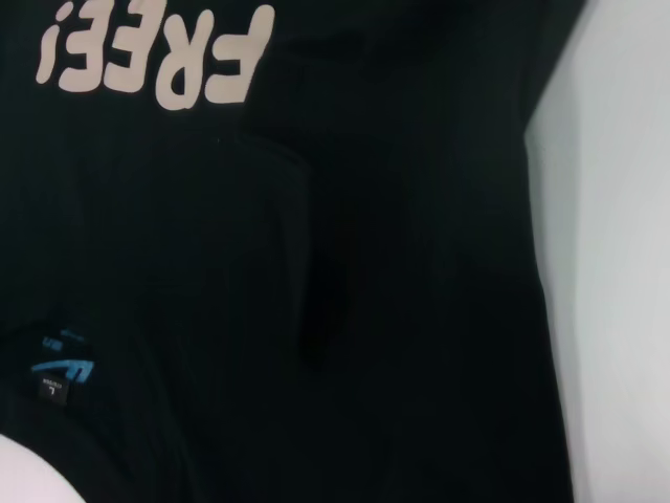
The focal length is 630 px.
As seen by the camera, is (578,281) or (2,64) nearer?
(578,281)

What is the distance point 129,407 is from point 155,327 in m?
0.038

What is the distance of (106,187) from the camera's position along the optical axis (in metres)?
0.337

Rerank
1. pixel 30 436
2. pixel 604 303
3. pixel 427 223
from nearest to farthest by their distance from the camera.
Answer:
pixel 604 303, pixel 427 223, pixel 30 436

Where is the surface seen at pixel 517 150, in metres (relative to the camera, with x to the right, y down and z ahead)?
(0.063, -0.037, 0.230)

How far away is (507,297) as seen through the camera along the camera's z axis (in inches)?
8.78

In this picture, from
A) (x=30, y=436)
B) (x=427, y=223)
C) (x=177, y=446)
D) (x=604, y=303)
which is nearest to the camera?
(x=604, y=303)

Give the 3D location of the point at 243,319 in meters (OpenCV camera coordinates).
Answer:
(-0.043, 0.029, 0.276)

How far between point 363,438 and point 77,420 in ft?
0.506

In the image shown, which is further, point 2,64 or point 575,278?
point 2,64

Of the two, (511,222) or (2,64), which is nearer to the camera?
(511,222)

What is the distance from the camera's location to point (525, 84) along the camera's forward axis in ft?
0.767

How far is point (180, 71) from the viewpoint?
326 millimetres

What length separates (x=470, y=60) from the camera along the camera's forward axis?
24.6cm

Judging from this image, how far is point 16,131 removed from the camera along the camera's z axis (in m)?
0.386

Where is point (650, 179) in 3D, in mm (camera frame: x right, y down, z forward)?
(100, -24, 207)

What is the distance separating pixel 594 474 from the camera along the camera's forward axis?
20.1 cm

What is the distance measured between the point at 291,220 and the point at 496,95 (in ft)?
0.320

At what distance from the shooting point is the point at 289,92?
0.944ft

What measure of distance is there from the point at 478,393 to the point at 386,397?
0.035 m

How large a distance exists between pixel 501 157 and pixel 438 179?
25 mm

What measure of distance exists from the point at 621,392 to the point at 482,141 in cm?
9.9

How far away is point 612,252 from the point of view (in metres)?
0.209
